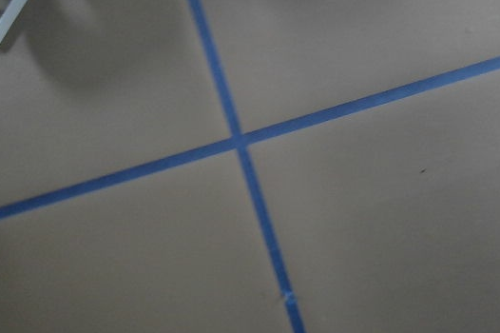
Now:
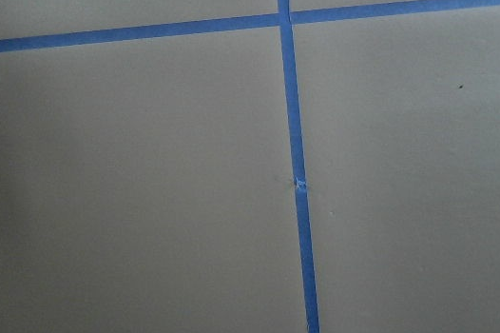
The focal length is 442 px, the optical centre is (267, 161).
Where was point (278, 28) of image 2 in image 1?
[234, 151]
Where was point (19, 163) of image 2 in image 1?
[11, 331]
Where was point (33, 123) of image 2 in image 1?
[16, 290]
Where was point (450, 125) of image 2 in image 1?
[419, 209]
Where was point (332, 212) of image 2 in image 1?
[323, 317]
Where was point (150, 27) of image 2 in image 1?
[111, 175]
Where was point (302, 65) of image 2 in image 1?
[265, 181]
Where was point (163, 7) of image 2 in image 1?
[119, 154]
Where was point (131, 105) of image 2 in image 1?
[108, 254]
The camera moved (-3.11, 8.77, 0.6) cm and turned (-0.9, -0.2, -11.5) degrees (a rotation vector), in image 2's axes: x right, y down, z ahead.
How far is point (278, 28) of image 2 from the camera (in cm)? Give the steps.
In image 1: (234, 151)
Lens distortion: small
Corrected for the turn = (234, 151) rotated by (0.9, 0.2, 11.5) degrees = (239, 138)
Disparity in y = 138 - 28 = 110 px
Pixels from centre = 138 - 161 = -23 px
Depth = (focal length × move down - pixels from centre × move ahead) / disparity = (442 × 8.77 - (-23) × 0.6) / 110 = (3876.34 - (-13.8)) / 110 = 3890.14 / 110 = 35.4 cm
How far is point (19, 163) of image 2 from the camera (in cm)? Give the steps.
In image 1: (11, 331)
Lens distortion: small
Corrected for the turn = (11, 331) rotated by (0.9, 0.2, 11.5) degrees = (-14, 269)
Disparity in y = 269 - 163 = 106 px
Pixels from centre = 269 - 161 = 108 px
Depth = (focal length × move down - pixels from centre × move ahead) / disparity = (442 × 8.77 - 108 × 0.6) / 106 = (3876.34 - 64.8) / 106 = 3811.54 / 106 = 36.0 cm
